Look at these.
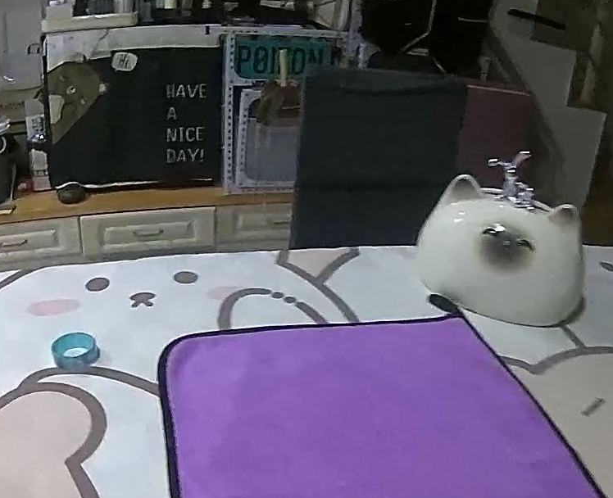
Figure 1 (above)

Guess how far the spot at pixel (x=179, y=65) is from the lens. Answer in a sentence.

The camera is 201cm from the spot at pixel (x=179, y=65).

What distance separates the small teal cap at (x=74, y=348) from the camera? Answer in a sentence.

Its depth is about 47cm.

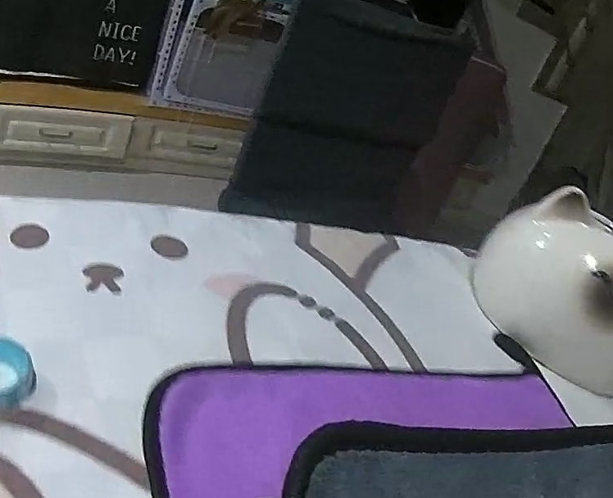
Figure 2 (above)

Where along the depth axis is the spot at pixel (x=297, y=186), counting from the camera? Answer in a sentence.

It's 120cm away.

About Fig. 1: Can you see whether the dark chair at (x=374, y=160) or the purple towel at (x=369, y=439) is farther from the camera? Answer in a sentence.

The dark chair sits farther back.

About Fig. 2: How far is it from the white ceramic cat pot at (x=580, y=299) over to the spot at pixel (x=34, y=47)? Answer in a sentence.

My estimate is 177cm.

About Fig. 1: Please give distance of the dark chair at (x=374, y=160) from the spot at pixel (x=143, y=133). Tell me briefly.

About 106cm, straight-line.

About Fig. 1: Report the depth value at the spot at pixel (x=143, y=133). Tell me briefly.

Maybe 208cm.

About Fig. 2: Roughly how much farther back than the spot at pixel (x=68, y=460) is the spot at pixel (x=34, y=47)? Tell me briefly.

Roughly 146cm farther from the camera.

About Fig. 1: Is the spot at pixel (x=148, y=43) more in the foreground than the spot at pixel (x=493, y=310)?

nope

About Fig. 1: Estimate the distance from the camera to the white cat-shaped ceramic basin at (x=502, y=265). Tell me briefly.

Estimated at 56cm.

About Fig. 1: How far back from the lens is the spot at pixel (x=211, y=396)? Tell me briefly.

Depth: 44cm.

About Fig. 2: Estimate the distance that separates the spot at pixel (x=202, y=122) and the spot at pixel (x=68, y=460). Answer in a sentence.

It's about 180cm.

